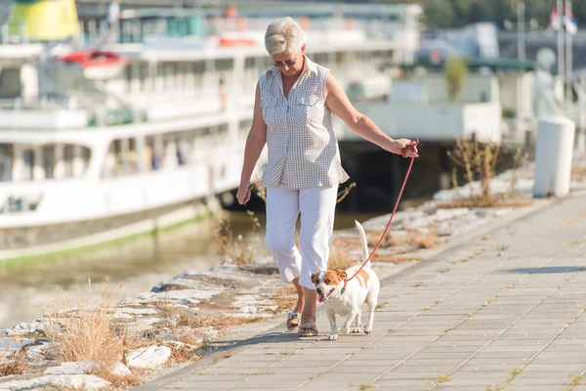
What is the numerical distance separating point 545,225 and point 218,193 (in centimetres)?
3769

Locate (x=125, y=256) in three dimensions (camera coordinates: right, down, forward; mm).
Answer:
(-3229, 1177, 47615)

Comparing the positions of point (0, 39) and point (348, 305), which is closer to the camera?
point (348, 305)

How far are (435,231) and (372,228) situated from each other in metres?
1.63

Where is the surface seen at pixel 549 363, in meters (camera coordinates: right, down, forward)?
(1.17, 0.76, 11.25)

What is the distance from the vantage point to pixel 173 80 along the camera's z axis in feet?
210

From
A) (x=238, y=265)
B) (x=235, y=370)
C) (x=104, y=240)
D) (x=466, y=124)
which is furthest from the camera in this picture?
(x=466, y=124)

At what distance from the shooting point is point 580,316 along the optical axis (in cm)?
1345

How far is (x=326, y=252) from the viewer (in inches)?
506

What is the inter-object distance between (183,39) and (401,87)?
8225 millimetres

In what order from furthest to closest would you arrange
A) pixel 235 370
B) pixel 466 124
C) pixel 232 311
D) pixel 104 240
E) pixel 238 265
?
pixel 466 124
pixel 104 240
pixel 238 265
pixel 232 311
pixel 235 370

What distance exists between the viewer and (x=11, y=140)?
47766 mm

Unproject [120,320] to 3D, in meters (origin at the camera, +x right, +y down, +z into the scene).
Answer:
(-1.00, 0.72, 14.29)

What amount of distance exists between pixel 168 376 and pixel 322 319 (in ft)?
9.05

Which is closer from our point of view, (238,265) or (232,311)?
(232,311)

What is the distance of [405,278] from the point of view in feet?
54.8

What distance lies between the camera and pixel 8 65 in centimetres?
5626

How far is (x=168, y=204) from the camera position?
5445 centimetres

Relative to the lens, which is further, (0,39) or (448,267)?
(0,39)

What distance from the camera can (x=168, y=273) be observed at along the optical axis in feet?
141

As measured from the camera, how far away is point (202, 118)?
59979 mm

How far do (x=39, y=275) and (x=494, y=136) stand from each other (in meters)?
22.4

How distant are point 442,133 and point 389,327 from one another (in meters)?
49.8
